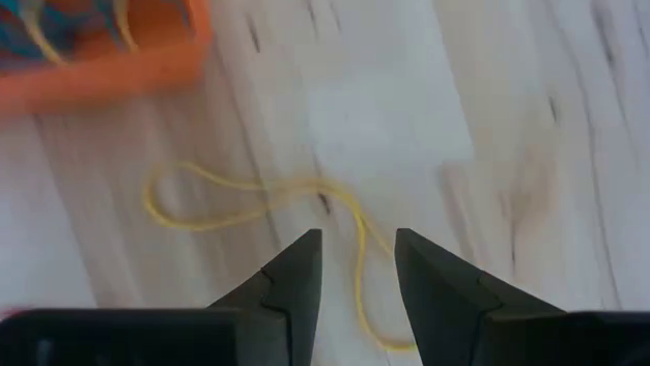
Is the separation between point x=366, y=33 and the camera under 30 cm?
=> yep
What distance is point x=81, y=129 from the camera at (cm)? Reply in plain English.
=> Along the camera's viewing axis, point x=81, y=129 is 13.7 cm out.
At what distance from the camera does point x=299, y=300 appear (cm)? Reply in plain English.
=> The distance between the lens and point x=299, y=300 is 6.6 cm.
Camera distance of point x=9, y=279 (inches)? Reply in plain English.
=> The camera sees point x=9, y=279 at a depth of 5.3 in.
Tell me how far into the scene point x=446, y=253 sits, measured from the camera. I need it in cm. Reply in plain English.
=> Point x=446, y=253 has a depth from the camera of 8.5 cm.
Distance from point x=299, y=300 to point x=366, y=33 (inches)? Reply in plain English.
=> Point x=366, y=33 and point x=299, y=300 sit about 4.9 in from each other.
